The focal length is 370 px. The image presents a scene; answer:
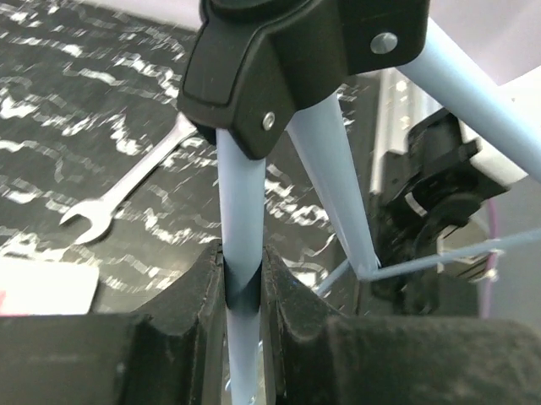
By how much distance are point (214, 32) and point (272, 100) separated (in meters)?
0.021

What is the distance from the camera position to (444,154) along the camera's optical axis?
0.312 meters

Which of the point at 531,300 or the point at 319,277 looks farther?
the point at 531,300

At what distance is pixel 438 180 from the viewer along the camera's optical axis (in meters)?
0.318

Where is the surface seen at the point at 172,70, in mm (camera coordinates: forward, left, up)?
(507, 138, 186)

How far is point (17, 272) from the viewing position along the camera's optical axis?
32.7 cm

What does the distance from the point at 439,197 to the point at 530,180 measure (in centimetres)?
26.8

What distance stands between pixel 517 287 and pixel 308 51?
0.449 meters

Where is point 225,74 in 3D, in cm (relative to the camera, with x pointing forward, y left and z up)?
(8.1, 1.0, 2.8)

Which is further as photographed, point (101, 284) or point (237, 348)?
point (101, 284)

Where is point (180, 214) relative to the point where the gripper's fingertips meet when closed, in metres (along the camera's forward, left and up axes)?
(0.245, 0.087, 0.006)

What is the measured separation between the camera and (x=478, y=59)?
21.93 inches

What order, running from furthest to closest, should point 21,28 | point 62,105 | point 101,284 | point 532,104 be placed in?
1. point 21,28
2. point 62,105
3. point 101,284
4. point 532,104

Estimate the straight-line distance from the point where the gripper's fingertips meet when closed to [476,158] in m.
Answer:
0.227

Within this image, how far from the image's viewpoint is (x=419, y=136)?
1.145 feet

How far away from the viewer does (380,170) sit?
475 millimetres

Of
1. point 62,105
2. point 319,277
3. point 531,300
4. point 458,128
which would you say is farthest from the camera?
point 62,105

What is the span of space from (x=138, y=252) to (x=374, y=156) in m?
0.319

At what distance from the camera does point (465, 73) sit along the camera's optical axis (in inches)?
4.30

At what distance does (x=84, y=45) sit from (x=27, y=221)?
0.285 metres

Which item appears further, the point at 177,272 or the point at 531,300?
the point at 531,300

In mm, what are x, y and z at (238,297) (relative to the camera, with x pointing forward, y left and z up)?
(126, 11, -33)

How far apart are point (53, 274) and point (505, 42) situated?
25.21 inches

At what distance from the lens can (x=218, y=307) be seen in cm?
9.0

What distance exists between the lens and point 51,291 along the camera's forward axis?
0.322 m

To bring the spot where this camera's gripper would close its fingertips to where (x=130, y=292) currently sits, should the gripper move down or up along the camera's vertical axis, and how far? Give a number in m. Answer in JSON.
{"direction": "down", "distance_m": 0.067}

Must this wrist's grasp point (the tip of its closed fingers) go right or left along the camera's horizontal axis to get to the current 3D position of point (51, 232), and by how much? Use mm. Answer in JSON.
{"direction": "left", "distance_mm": 213}
